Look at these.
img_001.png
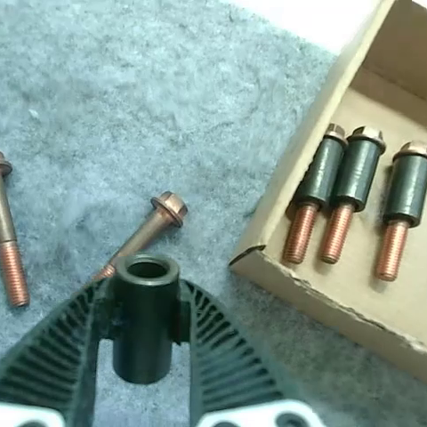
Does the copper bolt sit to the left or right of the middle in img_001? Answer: right
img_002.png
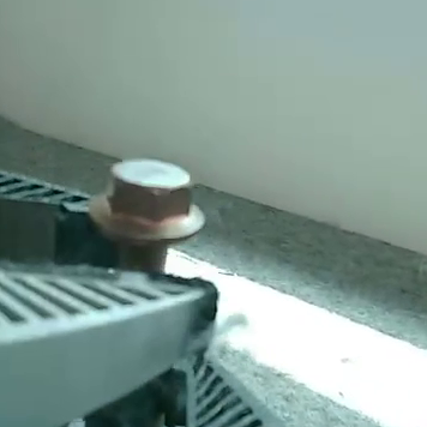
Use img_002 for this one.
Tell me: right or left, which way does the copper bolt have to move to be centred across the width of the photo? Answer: right
